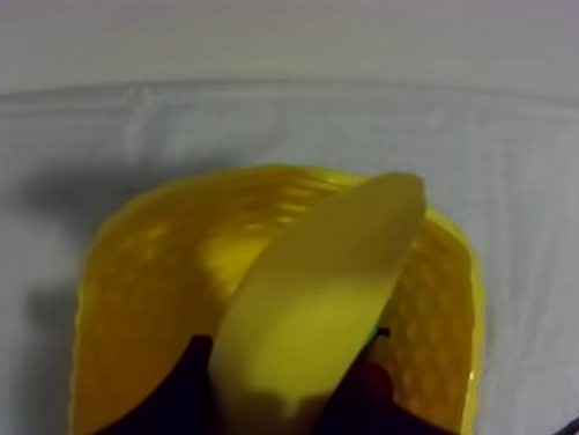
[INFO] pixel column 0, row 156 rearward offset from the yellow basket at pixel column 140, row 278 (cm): 11
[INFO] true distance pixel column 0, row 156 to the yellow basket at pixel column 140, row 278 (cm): 23
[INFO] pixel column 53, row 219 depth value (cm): 34
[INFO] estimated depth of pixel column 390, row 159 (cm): 35
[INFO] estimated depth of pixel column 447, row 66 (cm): 33
